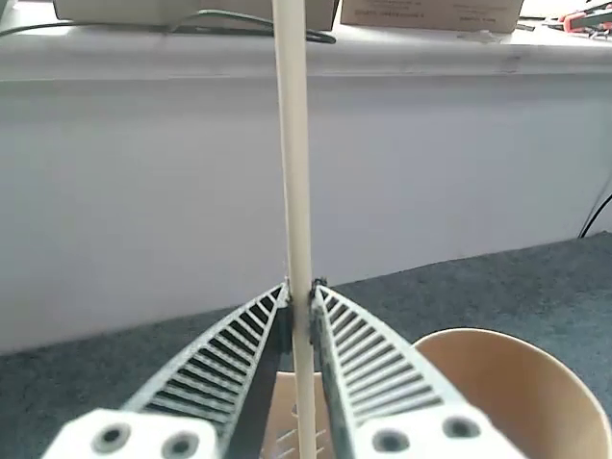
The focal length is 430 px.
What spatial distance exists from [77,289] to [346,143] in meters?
0.28

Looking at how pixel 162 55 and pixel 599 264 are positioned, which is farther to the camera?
pixel 599 264

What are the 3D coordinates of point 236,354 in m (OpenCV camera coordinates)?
(-0.016, 0.029, 0.101)

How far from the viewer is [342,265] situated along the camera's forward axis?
1.631ft

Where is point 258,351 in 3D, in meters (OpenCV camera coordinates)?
(-0.011, 0.029, 0.103)

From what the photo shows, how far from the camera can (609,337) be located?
0.47 meters

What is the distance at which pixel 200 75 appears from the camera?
1.001 feet

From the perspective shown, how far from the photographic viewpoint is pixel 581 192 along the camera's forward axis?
0.59m

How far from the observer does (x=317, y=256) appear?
0.47 m

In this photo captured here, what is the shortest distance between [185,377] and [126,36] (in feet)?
0.84

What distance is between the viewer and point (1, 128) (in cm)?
29.7

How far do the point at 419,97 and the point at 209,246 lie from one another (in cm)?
24.2

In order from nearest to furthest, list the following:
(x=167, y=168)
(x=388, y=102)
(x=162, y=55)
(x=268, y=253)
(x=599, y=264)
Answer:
(x=162, y=55)
(x=167, y=168)
(x=388, y=102)
(x=268, y=253)
(x=599, y=264)

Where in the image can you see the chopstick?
(293, 171)

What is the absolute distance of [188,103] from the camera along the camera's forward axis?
33.2 cm

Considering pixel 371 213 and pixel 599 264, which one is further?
pixel 599 264

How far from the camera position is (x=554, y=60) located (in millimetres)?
431

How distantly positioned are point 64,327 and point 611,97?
638 millimetres
